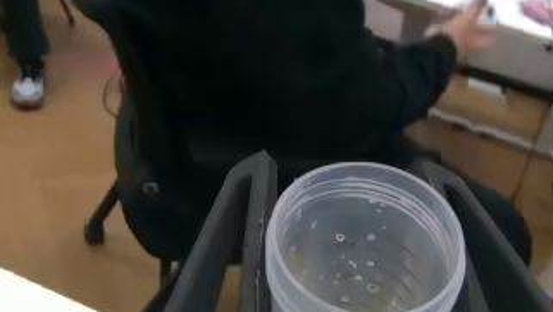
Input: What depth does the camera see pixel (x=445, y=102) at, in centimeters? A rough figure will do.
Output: Looks like 263 centimeters.
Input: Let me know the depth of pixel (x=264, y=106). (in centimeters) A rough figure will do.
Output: That's 66 centimeters.
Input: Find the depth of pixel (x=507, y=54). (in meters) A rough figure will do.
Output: Its depth is about 2.91 meters.
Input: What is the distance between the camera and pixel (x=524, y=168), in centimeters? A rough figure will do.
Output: About 217 centimeters.
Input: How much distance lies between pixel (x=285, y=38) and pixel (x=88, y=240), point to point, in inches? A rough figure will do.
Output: About 40 inches, straight-line.
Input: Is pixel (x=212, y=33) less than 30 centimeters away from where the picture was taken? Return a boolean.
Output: false
